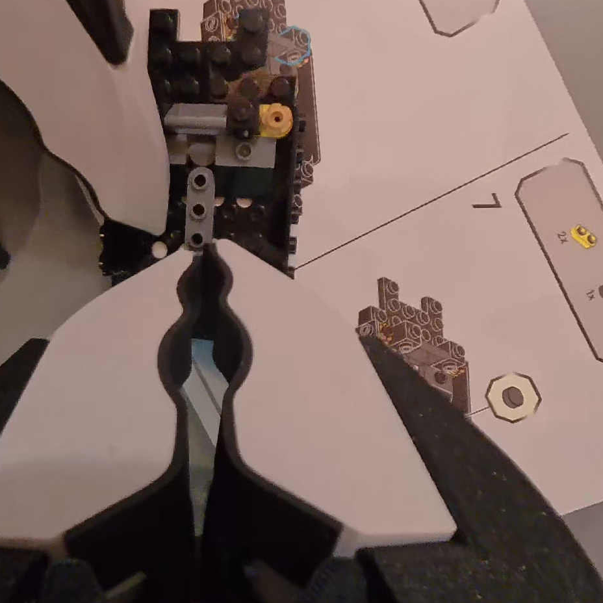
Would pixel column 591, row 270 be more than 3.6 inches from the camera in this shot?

Yes.

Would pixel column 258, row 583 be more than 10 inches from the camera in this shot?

No.

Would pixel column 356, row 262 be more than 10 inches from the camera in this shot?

No.

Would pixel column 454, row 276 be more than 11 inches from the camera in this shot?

No.

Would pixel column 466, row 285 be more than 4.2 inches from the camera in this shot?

Yes.

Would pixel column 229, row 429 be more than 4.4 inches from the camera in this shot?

No.

